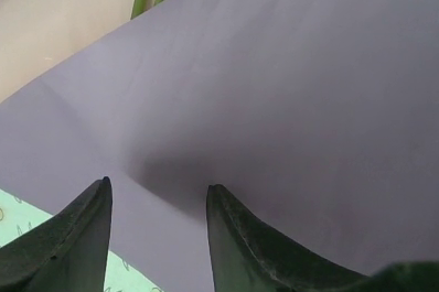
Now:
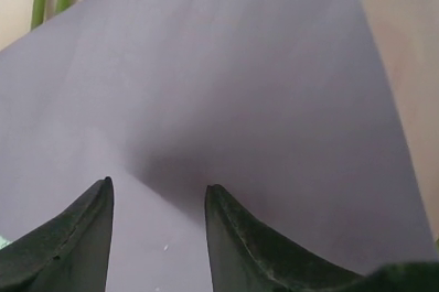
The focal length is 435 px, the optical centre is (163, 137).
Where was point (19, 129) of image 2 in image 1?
[107, 125]
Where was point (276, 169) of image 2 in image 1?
[373, 177]
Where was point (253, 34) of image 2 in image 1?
[358, 43]
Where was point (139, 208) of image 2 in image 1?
hidden
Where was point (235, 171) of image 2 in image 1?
[329, 177]
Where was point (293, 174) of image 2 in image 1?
[391, 183]
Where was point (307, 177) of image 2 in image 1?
[405, 187]
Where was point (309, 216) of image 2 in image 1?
[404, 227]
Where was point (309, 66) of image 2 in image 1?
[416, 76]
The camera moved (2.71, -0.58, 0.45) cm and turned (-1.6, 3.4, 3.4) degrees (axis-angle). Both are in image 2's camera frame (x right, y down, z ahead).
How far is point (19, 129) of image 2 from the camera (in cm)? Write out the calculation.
Same point in image 1: (107, 125)
Lens distortion: small
Corrected for the turn = (107, 125) rotated by (1.6, -3.4, -3.4) degrees = (79, 117)
Parallax in x = 79 - 19 = 60 px
Pixels from centre = 79 - 163 = -84 px
Depth = (focal length * move right - pixels from centre * move ahead) / parallax = (435 * 2.71 - (-84) * 0.45) / 60 = (1178.85 - (-37.8)) / 60 = 1216.65 / 60 = 20.3 cm
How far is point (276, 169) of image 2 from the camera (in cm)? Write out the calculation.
Same point in image 1: (373, 177)
Lens distortion: small
Corrected for the turn = (373, 177) rotated by (1.6, -3.4, -3.4) degrees = (343, 152)
Parallax in x = 343 - 276 = 67 px
Pixels from centre = 343 - 163 = 180 px
Depth = (focal length * move right - pixels from centre * move ahead) / parallax = (435 * 2.71 - 180 * 0.45) / 67 = (1178.85 - 81) / 67 = 1097.85 / 67 = 16.4 cm
